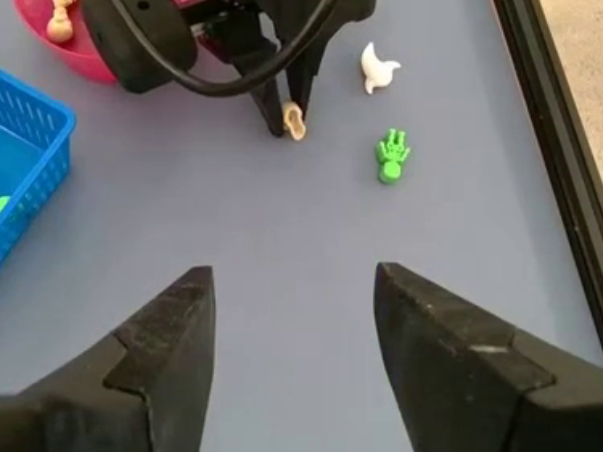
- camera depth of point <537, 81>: 370 mm
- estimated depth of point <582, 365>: 70 mm
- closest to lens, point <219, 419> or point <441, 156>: Point <219, 419>
